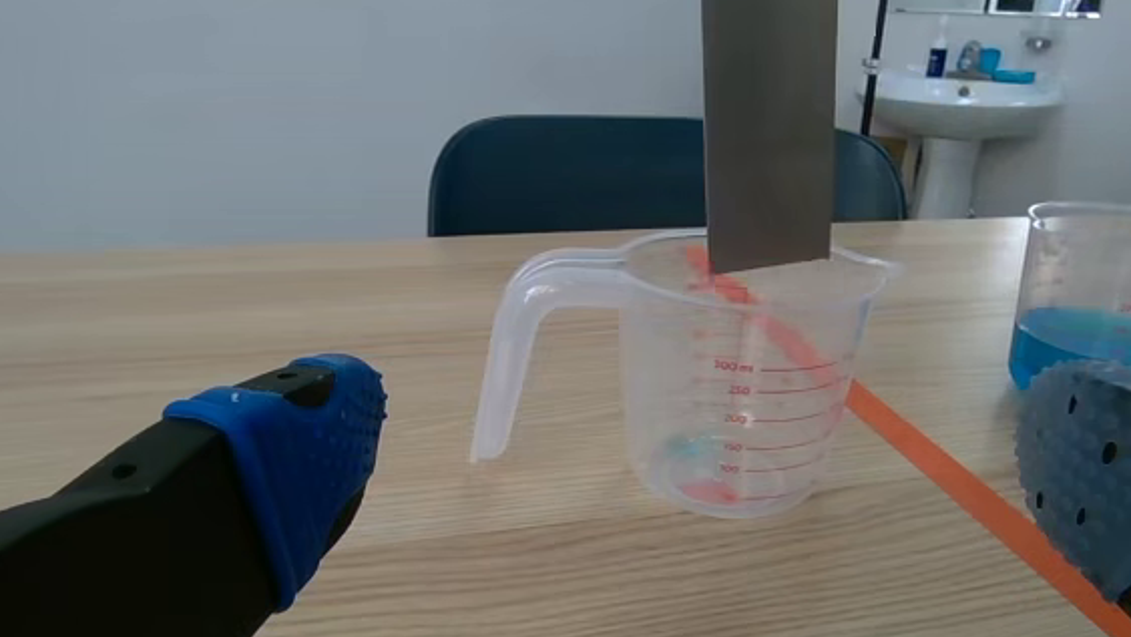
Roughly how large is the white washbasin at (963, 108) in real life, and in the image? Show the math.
True size ≈ 45.9 cm
Opposite edges: (876, 101), (1048, 115)
Size in the image = √((1048 − 876)² + (115 − 101)²) = 173 px
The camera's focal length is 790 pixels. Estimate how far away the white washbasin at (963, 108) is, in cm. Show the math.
Distance from the camera = focal length × true size / size in the image = 790 × 45.9 / 173 = 209.6 cm
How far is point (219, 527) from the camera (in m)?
0.08
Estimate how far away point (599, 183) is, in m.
0.73
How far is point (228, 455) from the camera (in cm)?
8.4
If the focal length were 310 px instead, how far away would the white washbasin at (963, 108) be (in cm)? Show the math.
Distance from the camera = focal length × true size / size in the image = 310 × 45.9 / 173 = 82.2 cm
